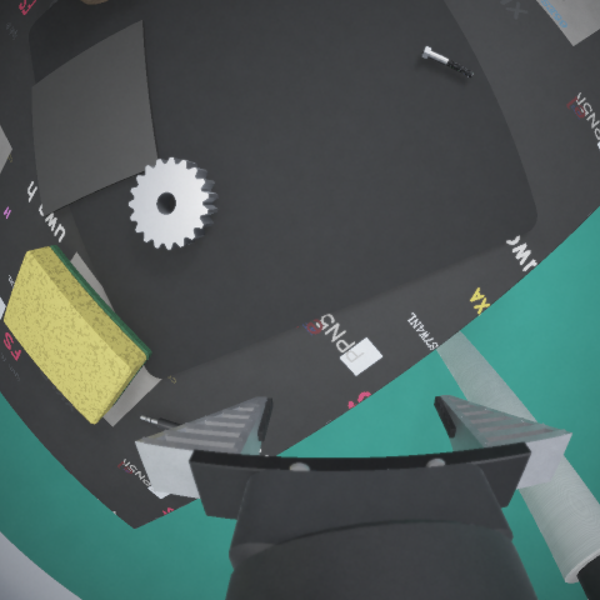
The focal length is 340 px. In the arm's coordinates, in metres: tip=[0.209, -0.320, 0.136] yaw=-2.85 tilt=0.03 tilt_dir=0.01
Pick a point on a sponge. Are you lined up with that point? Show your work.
Sponge: at (73, 333)
Going straight down, the gripper lands at: (350, 344)
Gap right in the picture ≈ -0.153 m
Gap up in the picture ≈ 0.012 m
Picture right, in the arm's axes = (cos(yaw), sin(yaw)) = (cos(-2.85), sin(-2.85)) = (-0.958, -0.287)
Picture up, in the arm's axes = (-sin(yaw), cos(yaw)) = (0.287, -0.958)
Move = gap right × picture right + gap up × picture up = -0.153 × (-0.958, -0.287) + 0.012 × (0.287, -0.958) = (0.150, 0.032) m
Goal = tip + move = (0.209, -0.320) + (0.150, 0.032) = (0.359, -0.288) m
Length of the move = √(0.150² + 0.032²) = 0.153 m
Lined up (within 0.02 m)? 0.153 ≥ 0.02, so no
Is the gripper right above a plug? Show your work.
Plug: at (160, 423)
Going straight down, the gripper lands at: (350, 344)
Gap right in the picture ≈ -0.121 m
Gap up in the picture ≈ -0.058 m
Picture right, in the arm's axes = (cos(yaw), sin(yaw)) = (cos(-2.85), sin(-2.85)) = (-0.958, -0.287)
Picture up, in the arm's axes = (-sin(yaw), cos(yaw)) = (0.287, -0.958)
Move = gap right × picture right + gap up × picture up = -0.121 × (-0.958, -0.287) + (-0.058) × (0.287, -0.958) = (0.099, 0.090) m
Goal = tip + move = (0.209, -0.320) + (0.099, 0.090) = (0.308, -0.230) m
Length of the move = √(0.099² + 0.090²) = 0.134 m
Lined up (within 0.02 m)? 0.134 ≥ 0.02, so no
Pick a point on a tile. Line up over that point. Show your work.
Tile: at (94, 120)
Going straight down, the gripper lands at: (350, 344)
Gap right in the picture ≈ -0.145 m
Gap up in the picture ≈ 0.131 m
Picture right, in the arm's axes = (cos(yaw), sin(yaw)) = (cos(-2.85), sin(-2.85)) = (-0.958, -0.287)
Picture up, in the arm's axes = (-sin(yaw), cos(yaw)) = (0.287, -0.958)
Move = gap right × picture right + gap up × picture up = -0.145 × (-0.958, -0.287) + 0.131 × (0.287, -0.958) = (0.177, -0.084) m
Goal = tip + move = (0.209, -0.320) + (0.177, -0.084) = (0.386, -0.404) m
Length of the move = √(0.177² + (-0.084)²) = 0.196 m
Lined up already (within 0.02 m)? 0.196 ≥ 0.02, so no
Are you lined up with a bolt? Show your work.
Bolt: at (445, 61)
Going straight down, the gripper lands at: (350, 344)
Gap right in the picture ≈ 0.046 m
Gap up in the picture ≈ 0.148 m
Picture right, in the arm's axes = (cos(yaw), sin(yaw)) = (cos(-2.85), sin(-2.85)) = (-0.958, -0.287)
Picture up, in the arm's axes = (-sin(yaw), cos(yaw)) = (0.287, -0.958)
Move = gap right × picture right + gap up × picture up = 0.046 × (-0.958, -0.287) + 0.148 × (0.287, -0.958) = (-0.002, -0.155) m
Goal = tip + move = (0.209, -0.320) + (-0.002, -0.155) = (0.207, -0.475) m
Length of the move = √((-0.002)² + (-0.155)²) = 0.155 m
Lined up (within 0.02 m)? 0.155 ≥ 0.02, so no
